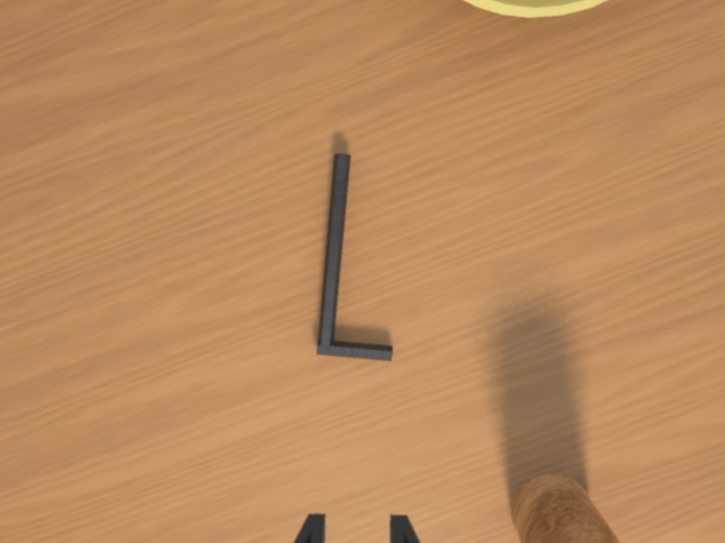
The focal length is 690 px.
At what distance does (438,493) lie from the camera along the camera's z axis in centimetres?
30.0

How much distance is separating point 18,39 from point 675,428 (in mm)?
311

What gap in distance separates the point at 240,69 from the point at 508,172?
4.45 inches

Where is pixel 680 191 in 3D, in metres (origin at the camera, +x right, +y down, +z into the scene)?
(0.129, -0.032, 0.279)

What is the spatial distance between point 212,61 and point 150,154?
0.144ft

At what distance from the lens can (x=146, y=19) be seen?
10.49 inches

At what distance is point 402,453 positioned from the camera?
297 mm

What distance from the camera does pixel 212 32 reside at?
0.877 feet

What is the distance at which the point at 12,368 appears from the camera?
0.947 feet

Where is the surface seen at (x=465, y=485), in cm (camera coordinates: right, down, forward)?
(4.5, 9.3, 29.9)

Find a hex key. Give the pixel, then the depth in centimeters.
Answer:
[334, 273], 27.7 centimeters

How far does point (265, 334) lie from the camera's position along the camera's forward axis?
11.31 inches

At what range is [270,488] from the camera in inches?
11.76

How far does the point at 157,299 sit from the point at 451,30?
6.27 inches

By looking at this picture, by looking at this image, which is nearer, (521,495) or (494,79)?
(494,79)

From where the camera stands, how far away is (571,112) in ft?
0.90

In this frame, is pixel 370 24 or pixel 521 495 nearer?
pixel 370 24

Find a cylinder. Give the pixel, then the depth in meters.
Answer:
[561,520], 0.263 meters
